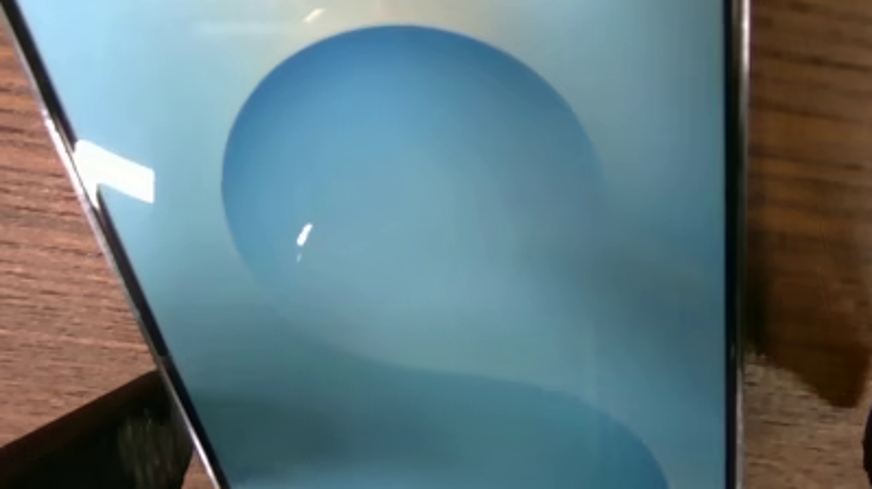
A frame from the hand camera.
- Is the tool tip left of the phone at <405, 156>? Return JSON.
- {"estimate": false}
